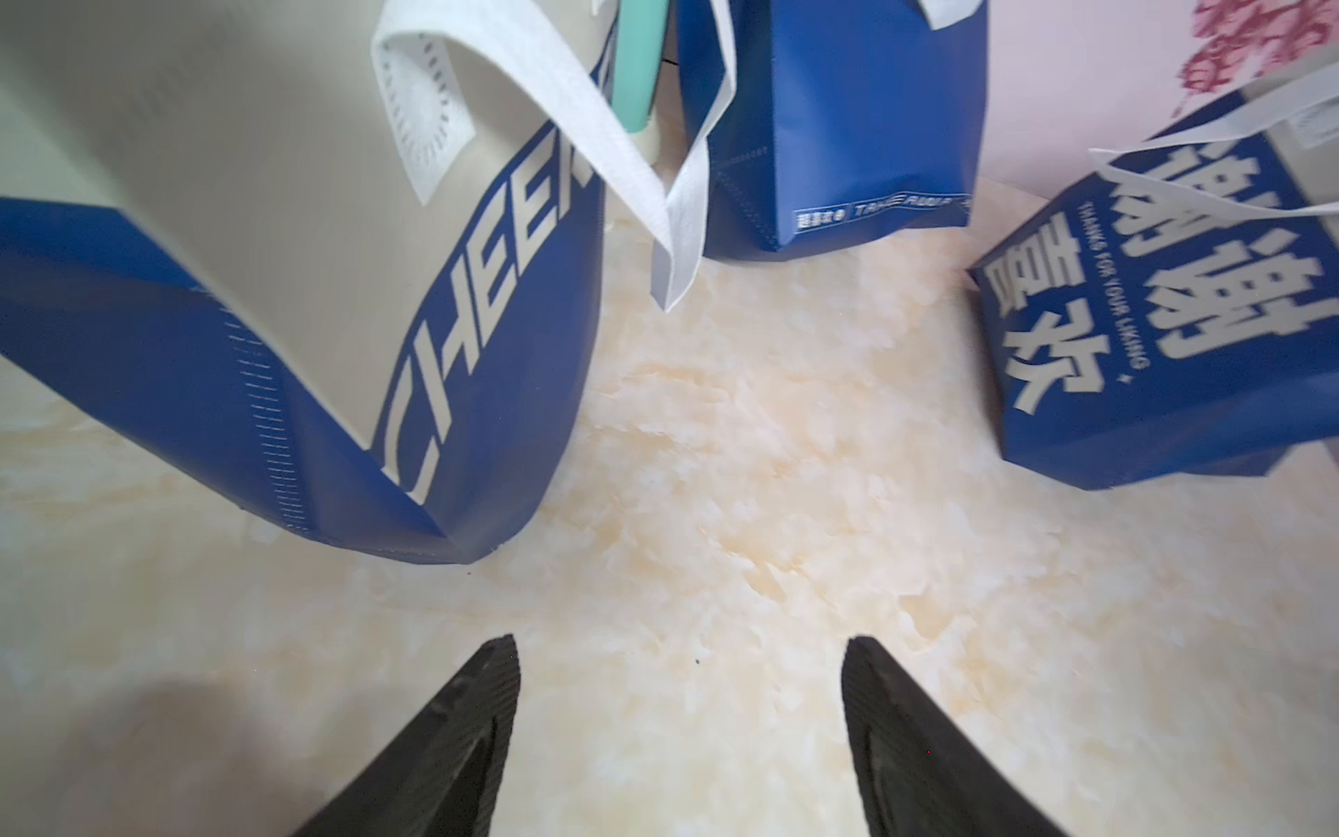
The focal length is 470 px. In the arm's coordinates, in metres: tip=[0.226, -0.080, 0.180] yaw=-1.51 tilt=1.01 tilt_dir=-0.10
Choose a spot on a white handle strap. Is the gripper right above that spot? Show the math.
White handle strap: at (504, 30)
Going straight down, the gripper lands at: (590, 682)
Error right in the image ≈ -0.046 m
Error up in the image ≈ 0.088 m
Image right, in the arm's axes = (cos(yaw), sin(yaw)) = (cos(-1.51), sin(-1.51)) = (0.061, -0.998)
Image up, in the arm's axes = (-sin(yaw), cos(yaw)) = (0.998, 0.061)
Move = error right * image right + error up * image up = -0.046 * (0.061, -0.998) + 0.088 * (0.998, 0.061) = (0.085, 0.051) m
Goal = tip + move = (0.226, -0.080) + (0.085, 0.051) = (0.311, -0.029) m
Distance to move = sqrt(0.085^2 + 0.051^2) = 0.099 m
Lined up (within 0.02 m)? 0.099 >= 0.02, so no
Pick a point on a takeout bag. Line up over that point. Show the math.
Takeout bag: at (1160, 298)
Going straight down, the gripper lands at: (590, 682)
Error right in the image ≈ 0.331 m
Error up in the image ≈ 0.198 m
Image right, in the arm's axes = (cos(yaw), sin(yaw)) = (cos(-1.51), sin(-1.51)) = (0.061, -0.998)
Image up, in the arm's axes = (-sin(yaw), cos(yaw)) = (0.998, 0.061)
Move = error right * image right + error up * image up = 0.331 * (0.061, -0.998) + 0.198 * (0.998, 0.061) = (0.218, -0.318) m
Goal = tip + move = (0.226, -0.080) + (0.218, -0.318) = (0.444, -0.398) m
Distance to move = sqrt(0.218^2 + (-0.318)^2) = 0.386 m
Already lined up (within 0.02 m)? 0.386 >= 0.02, so no
